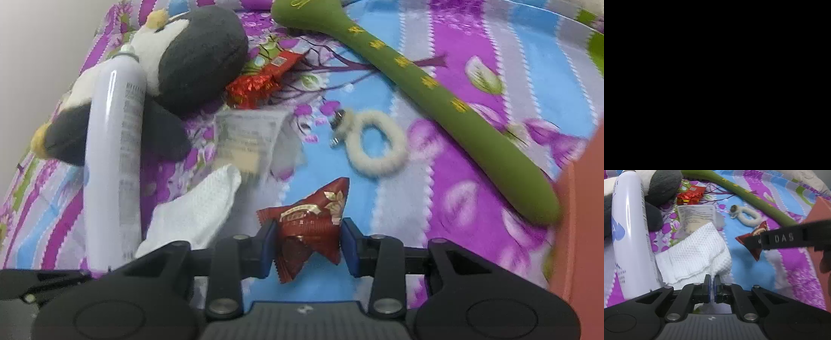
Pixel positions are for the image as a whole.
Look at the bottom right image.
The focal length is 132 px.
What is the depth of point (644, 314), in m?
0.06
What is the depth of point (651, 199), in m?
0.24
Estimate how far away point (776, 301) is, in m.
0.07
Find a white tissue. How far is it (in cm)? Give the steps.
Location: (695, 249)
Endpoints: (665, 283), (726, 244)
Apparent size = √((726 − 665)² + (283 − 244)²) = 72 px
Physical size ≈ 10.0 cm
Depth = focal length × physical size ÷ apparent size = 132 × 10.0 ÷ 72 = 18.3 cm
